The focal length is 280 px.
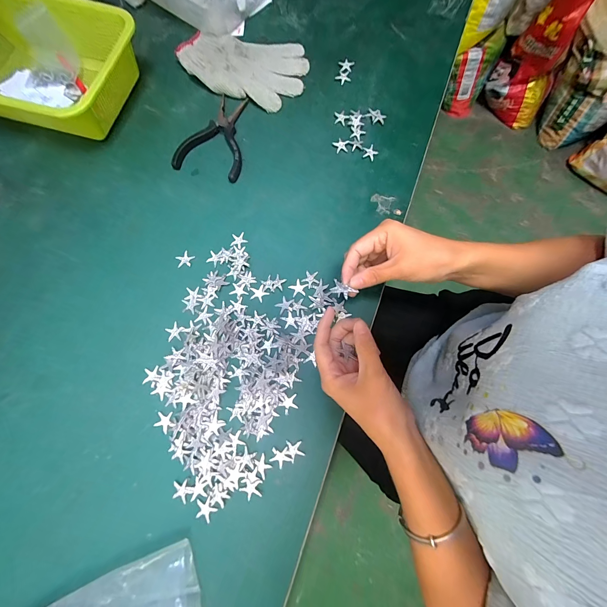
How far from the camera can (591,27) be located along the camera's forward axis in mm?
1122

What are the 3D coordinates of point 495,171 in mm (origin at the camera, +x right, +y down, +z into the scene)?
(870, -600, 1279)

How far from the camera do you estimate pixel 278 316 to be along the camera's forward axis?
35.6 centimetres

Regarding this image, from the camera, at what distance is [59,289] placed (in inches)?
14.65

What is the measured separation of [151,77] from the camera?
1.534 ft

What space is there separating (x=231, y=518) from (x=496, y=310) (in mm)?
432

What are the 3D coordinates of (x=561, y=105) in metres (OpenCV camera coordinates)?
(1.174, -0.901, 1.283)

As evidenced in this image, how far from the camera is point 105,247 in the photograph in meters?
0.39

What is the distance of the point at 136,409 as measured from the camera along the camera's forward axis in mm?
330

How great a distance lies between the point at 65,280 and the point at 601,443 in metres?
0.54

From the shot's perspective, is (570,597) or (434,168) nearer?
(570,597)

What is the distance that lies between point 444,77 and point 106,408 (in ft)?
2.23

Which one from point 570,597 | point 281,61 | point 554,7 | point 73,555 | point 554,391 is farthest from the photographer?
point 554,7

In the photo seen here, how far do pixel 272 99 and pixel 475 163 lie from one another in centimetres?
120.1

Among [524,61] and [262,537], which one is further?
[524,61]

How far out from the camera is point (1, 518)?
0.998ft

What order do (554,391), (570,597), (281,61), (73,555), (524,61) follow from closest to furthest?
(570,597) < (554,391) < (73,555) < (281,61) < (524,61)

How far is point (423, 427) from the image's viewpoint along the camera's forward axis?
0.27 metres

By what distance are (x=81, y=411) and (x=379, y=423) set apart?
34.0 centimetres

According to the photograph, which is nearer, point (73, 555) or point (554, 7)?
point (73, 555)

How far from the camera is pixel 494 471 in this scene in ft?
0.58

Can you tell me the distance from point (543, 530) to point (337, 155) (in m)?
0.44

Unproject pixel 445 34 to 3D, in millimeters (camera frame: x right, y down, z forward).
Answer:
(244, -461, 484)
